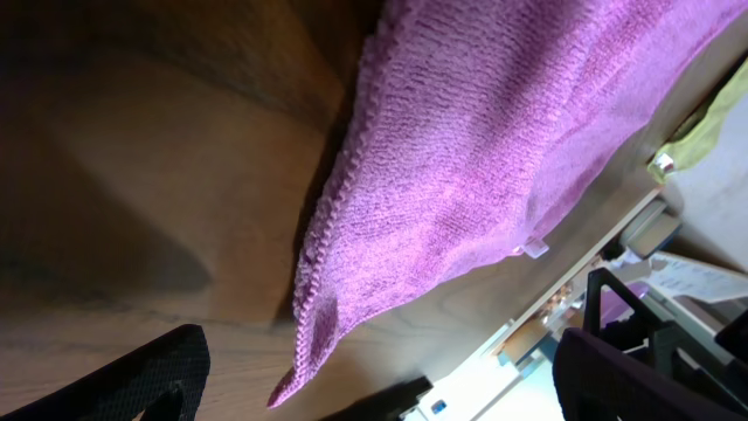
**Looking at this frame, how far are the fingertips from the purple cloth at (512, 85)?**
9 centimetres

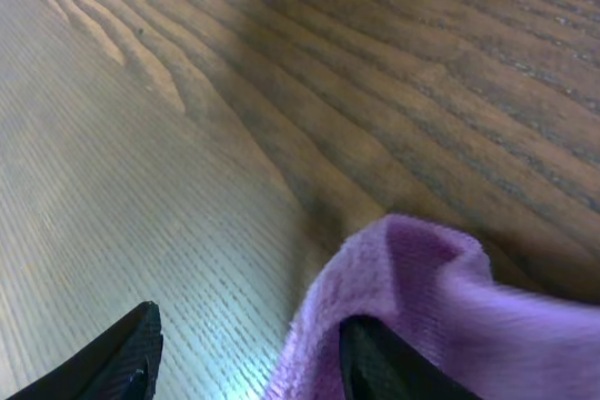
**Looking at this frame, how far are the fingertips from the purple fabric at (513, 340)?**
8 centimetres

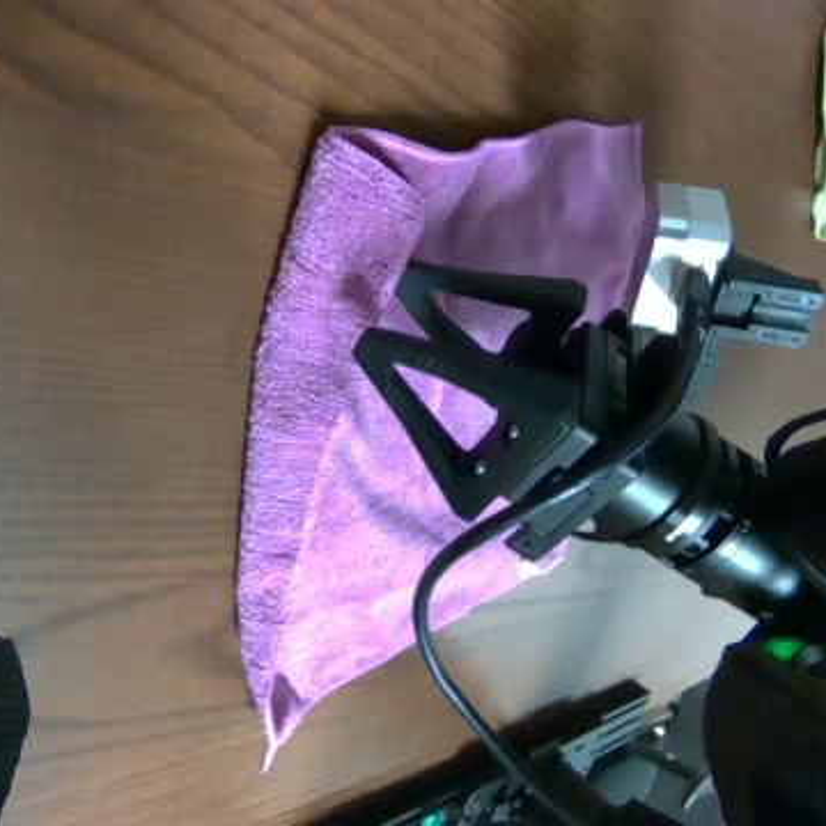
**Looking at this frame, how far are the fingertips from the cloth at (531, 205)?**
32 centimetres

